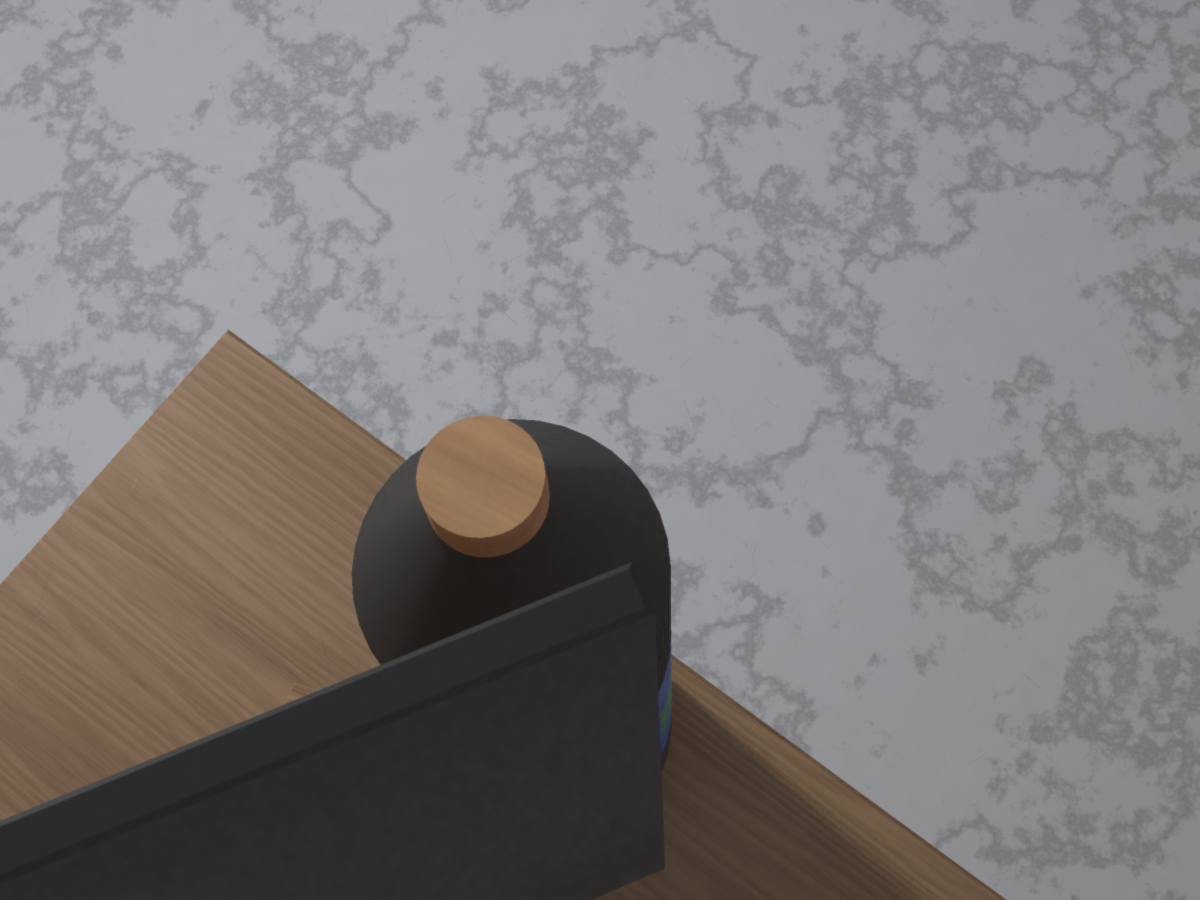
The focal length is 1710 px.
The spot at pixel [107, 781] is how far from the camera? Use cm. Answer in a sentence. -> That's 23 cm.
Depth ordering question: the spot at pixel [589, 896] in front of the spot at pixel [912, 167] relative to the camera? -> Yep
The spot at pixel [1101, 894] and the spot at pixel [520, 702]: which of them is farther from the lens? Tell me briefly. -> the spot at pixel [1101, 894]
